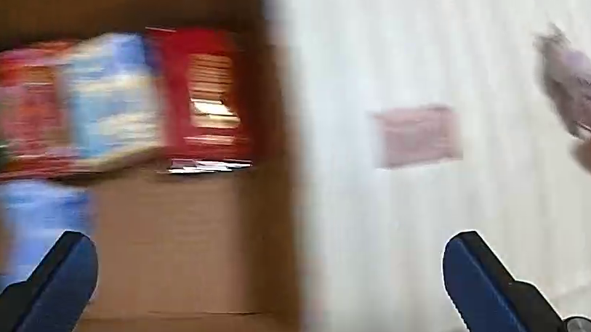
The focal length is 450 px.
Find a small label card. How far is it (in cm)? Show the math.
Position in the image: (418, 136)
Endpoints: (414, 107), (422, 163)
Apparent size = √((422 − 414)² + (163 − 107)²) = 57 px
Actual size ≈ 4.8 cm
Distance from the camera = focal length × actual size ÷ apparent size = 450 × 4.8 ÷ 57 = 37.9 cm
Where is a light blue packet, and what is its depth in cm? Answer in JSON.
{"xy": [40, 231], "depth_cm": 28.1}
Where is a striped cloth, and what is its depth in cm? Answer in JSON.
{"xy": [447, 64], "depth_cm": 37.6}
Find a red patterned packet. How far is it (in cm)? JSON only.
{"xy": [28, 107], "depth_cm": 31.3}
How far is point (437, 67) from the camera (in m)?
0.374
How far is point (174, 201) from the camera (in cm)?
32.8
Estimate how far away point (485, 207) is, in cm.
34.6
